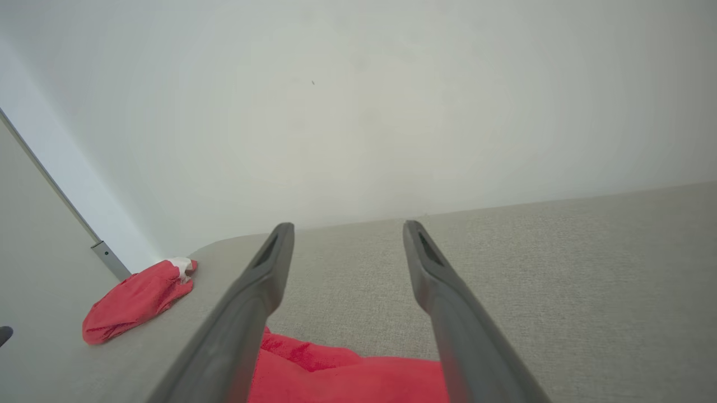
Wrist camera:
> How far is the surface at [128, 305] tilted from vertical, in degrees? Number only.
80
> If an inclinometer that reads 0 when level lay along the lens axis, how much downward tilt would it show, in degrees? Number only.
22
